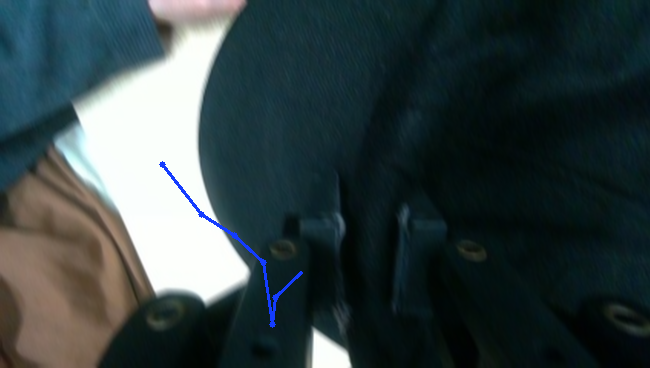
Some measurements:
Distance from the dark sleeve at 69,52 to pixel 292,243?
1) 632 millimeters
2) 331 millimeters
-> 2) 331 millimeters
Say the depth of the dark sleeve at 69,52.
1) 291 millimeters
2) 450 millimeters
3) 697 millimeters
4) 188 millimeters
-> 1) 291 millimeters
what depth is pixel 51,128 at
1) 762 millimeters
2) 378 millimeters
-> 2) 378 millimeters
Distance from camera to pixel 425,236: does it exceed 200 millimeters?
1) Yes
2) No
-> 2) No
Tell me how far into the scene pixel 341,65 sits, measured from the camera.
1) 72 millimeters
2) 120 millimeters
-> 2) 120 millimeters
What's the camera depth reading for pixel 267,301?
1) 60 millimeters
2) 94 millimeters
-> 1) 60 millimeters
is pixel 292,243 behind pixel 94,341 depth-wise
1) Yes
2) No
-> 2) No
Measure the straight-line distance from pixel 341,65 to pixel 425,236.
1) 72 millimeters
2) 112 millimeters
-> 1) 72 millimeters
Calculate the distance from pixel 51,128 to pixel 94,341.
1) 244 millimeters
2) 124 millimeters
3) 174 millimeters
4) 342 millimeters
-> 1) 244 millimeters
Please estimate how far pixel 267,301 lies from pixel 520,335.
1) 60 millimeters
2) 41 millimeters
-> 2) 41 millimeters
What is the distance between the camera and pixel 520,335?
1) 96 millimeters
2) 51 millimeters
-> 2) 51 millimeters
